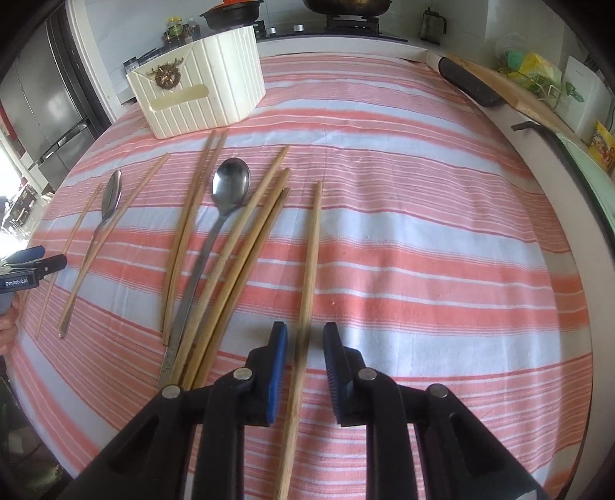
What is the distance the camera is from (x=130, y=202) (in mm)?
201

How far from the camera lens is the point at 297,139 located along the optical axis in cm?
21.4

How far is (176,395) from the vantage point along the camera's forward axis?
59mm

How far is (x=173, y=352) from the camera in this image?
12.6 centimetres

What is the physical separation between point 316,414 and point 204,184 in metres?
0.198

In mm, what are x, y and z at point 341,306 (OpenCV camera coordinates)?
(22, 23, 131)

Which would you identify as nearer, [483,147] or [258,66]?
[483,147]

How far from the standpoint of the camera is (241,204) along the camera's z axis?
0.175 metres

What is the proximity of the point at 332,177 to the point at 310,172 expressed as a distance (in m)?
0.019

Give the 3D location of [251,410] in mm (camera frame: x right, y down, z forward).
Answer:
(-16, 44, 62)

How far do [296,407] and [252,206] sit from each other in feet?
0.454

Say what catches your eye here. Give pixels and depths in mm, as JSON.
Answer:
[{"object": "striped tablecloth", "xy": [423, 231], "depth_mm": 150}, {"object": "large spoon", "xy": [227, 192], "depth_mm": 171}, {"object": "small spoon", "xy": [110, 200], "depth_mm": 195}, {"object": "lone chopstick", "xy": [309, 269], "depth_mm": 146}, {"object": "cream holder", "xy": [200, 92], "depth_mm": 204}]

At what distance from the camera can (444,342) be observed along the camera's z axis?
0.115 m

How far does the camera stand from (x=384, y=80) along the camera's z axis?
29.8 cm

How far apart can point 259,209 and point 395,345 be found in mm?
132

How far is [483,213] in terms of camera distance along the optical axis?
0.508ft

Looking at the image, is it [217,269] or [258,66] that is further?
[258,66]
